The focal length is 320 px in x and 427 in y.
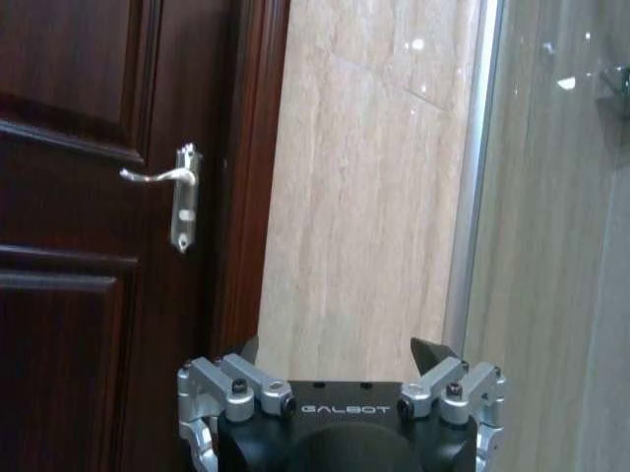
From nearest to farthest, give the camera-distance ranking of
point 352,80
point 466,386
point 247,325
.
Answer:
1. point 466,386
2. point 247,325
3. point 352,80

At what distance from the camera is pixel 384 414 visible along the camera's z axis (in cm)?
12.9

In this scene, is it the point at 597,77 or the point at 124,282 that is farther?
the point at 597,77

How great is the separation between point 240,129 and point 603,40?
129.8cm

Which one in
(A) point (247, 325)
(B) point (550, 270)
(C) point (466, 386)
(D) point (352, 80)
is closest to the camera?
(C) point (466, 386)

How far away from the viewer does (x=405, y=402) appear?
0.424 feet

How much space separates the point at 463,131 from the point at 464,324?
35.6cm

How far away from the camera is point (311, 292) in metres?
0.62

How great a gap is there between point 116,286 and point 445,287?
71.0cm

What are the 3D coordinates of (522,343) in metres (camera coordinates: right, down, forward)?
(0.629, 0.242, 0.989)

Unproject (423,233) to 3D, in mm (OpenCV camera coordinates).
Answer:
(245, -10, 751)

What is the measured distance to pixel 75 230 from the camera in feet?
1.73

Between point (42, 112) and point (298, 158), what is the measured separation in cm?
40.3

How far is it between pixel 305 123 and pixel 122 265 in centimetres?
37.4

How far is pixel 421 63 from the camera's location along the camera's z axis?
28.08 inches

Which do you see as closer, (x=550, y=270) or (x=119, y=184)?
(x=119, y=184)

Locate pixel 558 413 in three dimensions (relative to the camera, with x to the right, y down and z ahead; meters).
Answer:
(0.852, 0.465, 1.135)

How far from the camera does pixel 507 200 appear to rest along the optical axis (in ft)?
2.87

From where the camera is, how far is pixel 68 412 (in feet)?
1.79

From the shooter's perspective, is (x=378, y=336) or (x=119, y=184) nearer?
(x=119, y=184)

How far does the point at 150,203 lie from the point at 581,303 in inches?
55.28

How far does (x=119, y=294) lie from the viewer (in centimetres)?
56.3

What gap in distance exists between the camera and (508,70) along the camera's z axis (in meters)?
0.84
